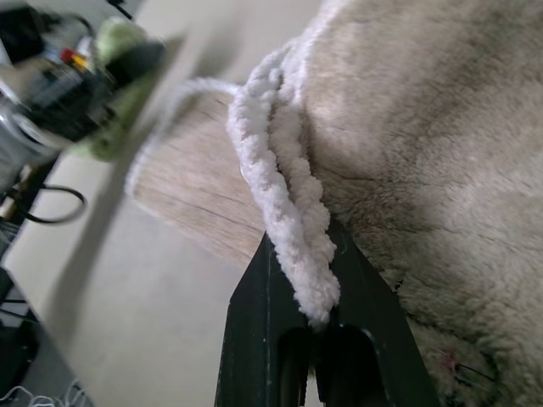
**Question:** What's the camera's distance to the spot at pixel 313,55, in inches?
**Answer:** Depth: 3.6 in.

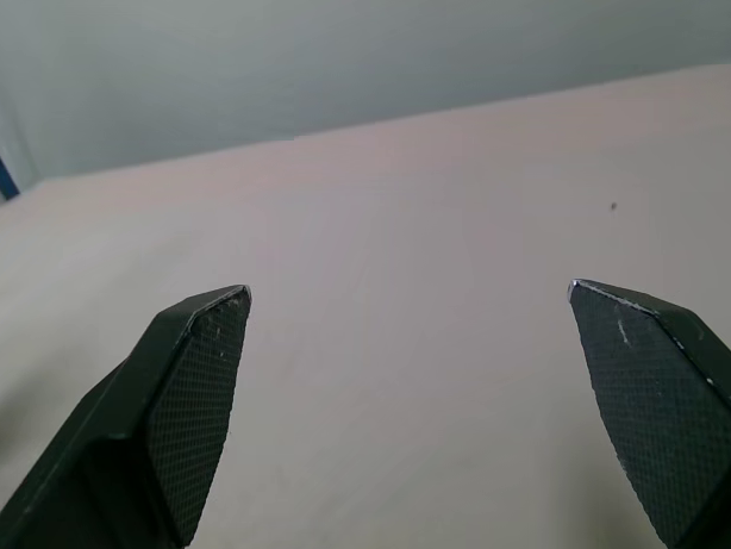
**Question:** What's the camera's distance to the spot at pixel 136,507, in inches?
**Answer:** Depth: 2.4 in.

